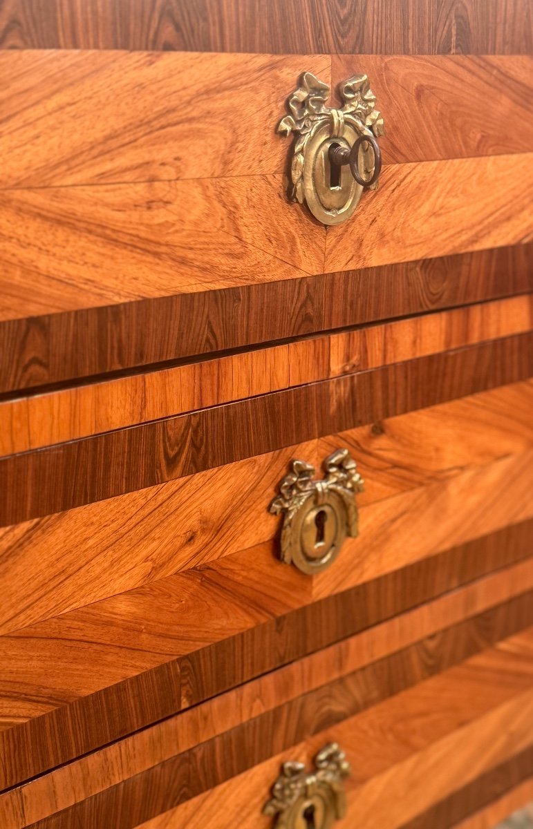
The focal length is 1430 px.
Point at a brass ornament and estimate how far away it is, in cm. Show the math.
Location: (332, 146)
Opposite edges: (330, 223), (340, 83)
Apparent size = √((340 - 330)² + (223 - 83)²) = 140 px
True size ≈ 6.8 cm
Depth = focal length · true size / apparent size = 1430 · 6.8 / 140 = 69.5 cm
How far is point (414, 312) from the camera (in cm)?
77.0
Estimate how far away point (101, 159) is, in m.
0.631
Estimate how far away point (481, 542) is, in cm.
87.4
